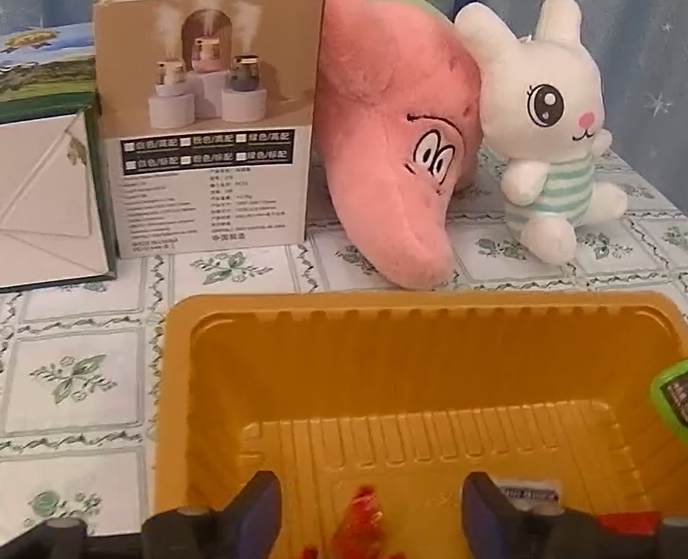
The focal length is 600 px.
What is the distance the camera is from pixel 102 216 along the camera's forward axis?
1.136ft

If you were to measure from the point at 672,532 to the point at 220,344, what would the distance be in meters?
0.216

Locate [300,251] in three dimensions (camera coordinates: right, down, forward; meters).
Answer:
(-0.031, -0.019, 0.414)

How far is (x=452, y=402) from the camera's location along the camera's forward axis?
1.012 ft

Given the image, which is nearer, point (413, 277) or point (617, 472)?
point (617, 472)

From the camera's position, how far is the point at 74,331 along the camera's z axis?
335 mm

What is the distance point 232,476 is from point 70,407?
105 mm

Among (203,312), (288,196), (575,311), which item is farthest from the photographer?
(288,196)

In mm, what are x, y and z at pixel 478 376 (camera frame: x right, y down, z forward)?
(70, 50, 302)

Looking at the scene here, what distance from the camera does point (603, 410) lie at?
0.320 m

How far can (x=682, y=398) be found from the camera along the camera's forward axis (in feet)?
0.626

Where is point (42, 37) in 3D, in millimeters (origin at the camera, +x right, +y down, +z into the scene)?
(-235, -194, 397)

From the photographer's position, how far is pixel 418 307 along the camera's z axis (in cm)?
27.6

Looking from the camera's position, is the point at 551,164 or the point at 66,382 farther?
the point at 551,164

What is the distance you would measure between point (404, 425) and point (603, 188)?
26.8 cm

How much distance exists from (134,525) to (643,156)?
2.374 ft

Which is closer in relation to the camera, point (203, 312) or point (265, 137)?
point (203, 312)

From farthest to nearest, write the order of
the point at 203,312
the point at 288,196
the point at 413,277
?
the point at 288,196
the point at 413,277
the point at 203,312

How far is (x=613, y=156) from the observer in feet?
1.995

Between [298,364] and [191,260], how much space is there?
0.151 metres

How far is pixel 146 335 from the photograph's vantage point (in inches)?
13.30

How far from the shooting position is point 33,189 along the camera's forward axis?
318mm

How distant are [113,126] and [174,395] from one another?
186mm
